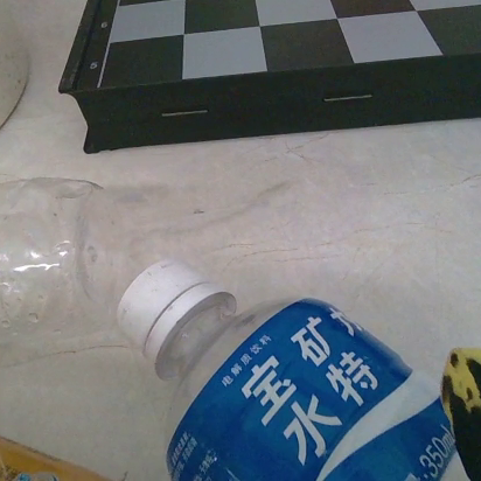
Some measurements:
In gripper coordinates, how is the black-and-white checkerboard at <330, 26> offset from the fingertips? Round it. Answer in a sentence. 6 cm right, 5 cm up and 18 cm forward to get there.
